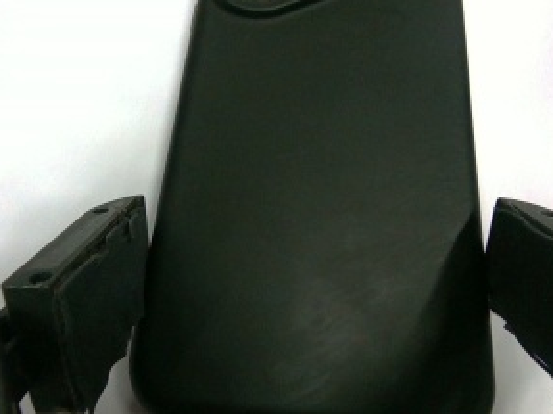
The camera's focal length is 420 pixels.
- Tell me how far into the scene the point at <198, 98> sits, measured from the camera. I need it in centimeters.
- Around 9.9 cm.
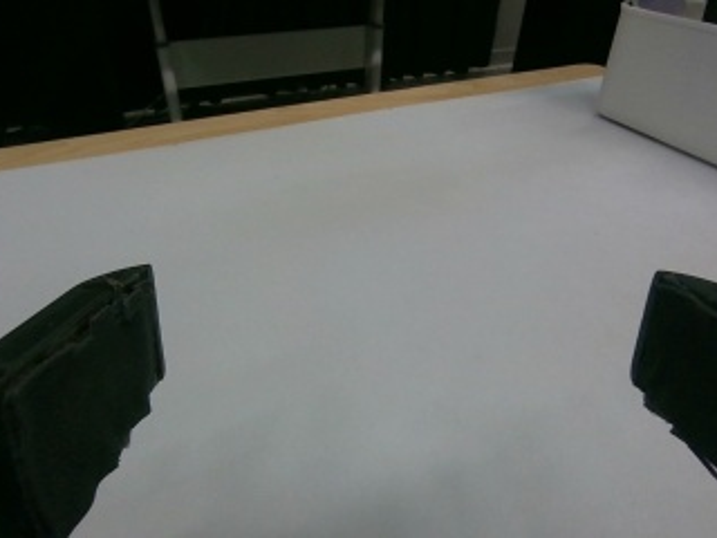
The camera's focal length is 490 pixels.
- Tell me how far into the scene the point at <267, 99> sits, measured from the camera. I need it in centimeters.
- Around 215.2 cm.
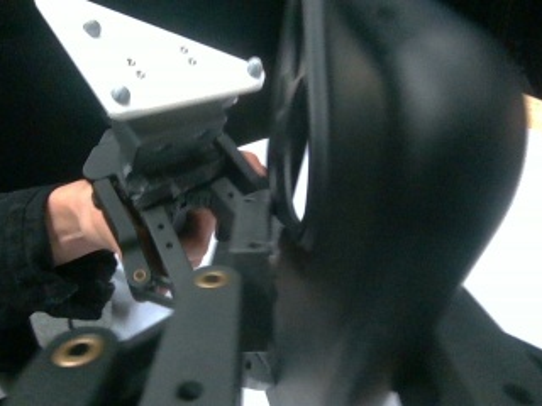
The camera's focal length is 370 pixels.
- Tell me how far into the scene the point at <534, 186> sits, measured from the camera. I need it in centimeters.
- Around 36.0 cm.
